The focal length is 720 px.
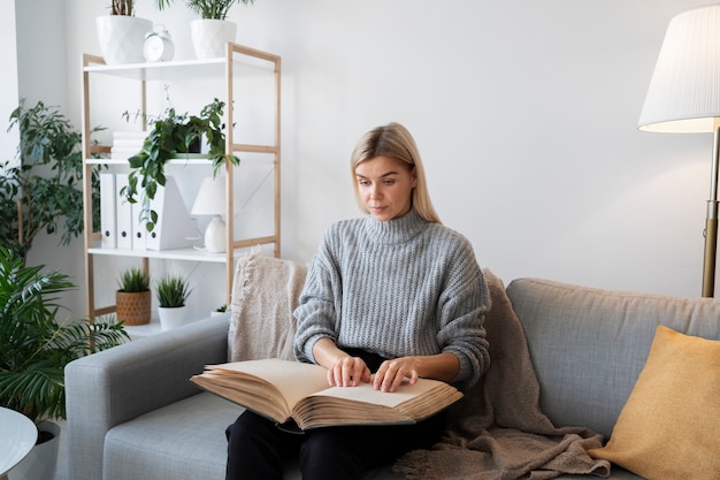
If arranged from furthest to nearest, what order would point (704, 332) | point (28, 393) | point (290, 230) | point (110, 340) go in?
1. point (290, 230)
2. point (110, 340)
3. point (28, 393)
4. point (704, 332)

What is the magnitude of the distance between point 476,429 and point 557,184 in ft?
3.24

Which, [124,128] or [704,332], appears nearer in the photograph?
[704,332]

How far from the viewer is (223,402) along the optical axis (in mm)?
1919

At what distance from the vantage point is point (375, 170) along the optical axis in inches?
67.6

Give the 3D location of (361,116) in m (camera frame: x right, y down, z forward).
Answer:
(0.01, -0.45, 2.65)

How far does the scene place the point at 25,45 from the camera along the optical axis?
312 centimetres

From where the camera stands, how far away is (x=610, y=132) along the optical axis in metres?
2.28

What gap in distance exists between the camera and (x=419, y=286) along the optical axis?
67.0 inches

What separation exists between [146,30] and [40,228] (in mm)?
972

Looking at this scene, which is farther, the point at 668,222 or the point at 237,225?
the point at 237,225

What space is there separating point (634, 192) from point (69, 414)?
5.74 feet

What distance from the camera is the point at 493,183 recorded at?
8.08 ft

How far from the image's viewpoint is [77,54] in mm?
3264

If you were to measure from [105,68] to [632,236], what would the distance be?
6.61ft

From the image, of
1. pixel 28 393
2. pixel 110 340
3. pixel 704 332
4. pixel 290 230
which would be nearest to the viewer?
pixel 704 332

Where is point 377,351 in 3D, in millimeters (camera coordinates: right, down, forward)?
(42, 263, 1704)

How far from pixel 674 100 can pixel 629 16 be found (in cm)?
55

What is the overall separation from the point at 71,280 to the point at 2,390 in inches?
57.5

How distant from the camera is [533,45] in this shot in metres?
2.36

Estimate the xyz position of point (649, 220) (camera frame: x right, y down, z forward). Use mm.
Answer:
(902, -61, 2256)

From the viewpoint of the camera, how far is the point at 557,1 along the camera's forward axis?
2309 millimetres

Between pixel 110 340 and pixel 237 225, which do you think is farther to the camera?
pixel 237 225
